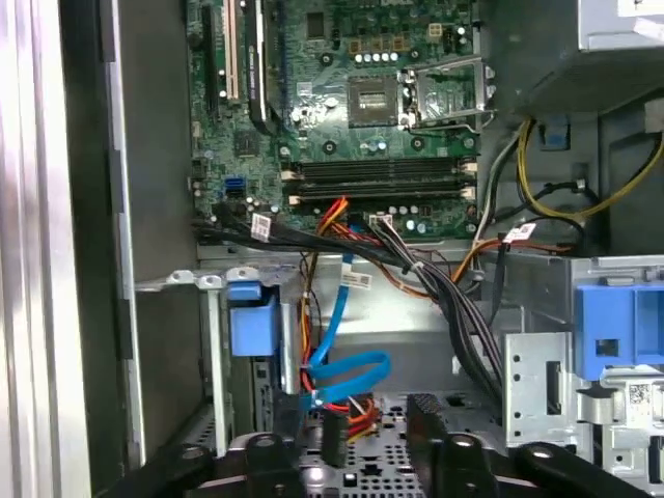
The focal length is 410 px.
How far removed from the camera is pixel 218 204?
0.31 m

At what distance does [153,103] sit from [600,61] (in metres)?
0.27

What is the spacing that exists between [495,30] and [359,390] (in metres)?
0.29

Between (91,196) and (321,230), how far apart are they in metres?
0.15

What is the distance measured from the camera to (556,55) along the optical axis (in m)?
0.23

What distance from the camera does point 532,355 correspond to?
0.692 feet

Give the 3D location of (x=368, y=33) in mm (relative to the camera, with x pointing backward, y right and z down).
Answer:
(-347, 33, -186)

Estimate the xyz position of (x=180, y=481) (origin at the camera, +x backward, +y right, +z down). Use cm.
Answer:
(-9.3, -3.4, 5.2)

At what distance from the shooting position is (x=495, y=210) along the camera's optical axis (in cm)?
34.7

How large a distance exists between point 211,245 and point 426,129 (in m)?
0.21

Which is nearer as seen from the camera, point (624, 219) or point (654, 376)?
point (654, 376)

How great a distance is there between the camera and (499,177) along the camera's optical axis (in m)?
0.35

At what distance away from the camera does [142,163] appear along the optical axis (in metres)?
0.25

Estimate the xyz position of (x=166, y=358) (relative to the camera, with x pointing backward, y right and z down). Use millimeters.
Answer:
(-291, -116, 75)

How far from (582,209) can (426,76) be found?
0.572ft

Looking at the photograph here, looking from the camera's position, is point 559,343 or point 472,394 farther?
point 472,394

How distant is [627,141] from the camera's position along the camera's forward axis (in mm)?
316

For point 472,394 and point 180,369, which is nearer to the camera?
point 180,369

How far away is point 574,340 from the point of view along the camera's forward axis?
0.681 feet

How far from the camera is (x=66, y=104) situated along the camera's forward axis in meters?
0.20

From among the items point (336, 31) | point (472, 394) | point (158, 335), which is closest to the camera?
point (158, 335)

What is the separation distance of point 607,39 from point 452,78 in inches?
5.82

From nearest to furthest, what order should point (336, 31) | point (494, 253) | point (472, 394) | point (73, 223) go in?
point (73, 223) < point (494, 253) < point (336, 31) < point (472, 394)
